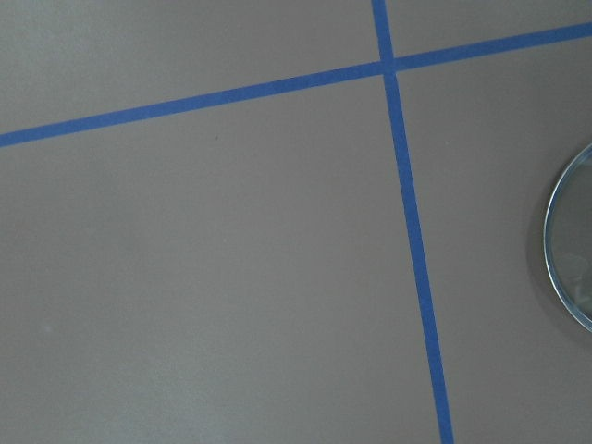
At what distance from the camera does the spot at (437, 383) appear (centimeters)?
About 33.9 cm from the camera.
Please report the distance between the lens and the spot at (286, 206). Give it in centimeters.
Its depth is about 33.9 cm.
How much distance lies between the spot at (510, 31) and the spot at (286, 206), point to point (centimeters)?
Around 21.3 cm, point to point.
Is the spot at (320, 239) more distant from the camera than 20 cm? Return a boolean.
true
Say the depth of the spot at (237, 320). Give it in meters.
It's 0.347 m away.
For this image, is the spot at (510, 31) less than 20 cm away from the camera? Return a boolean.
false
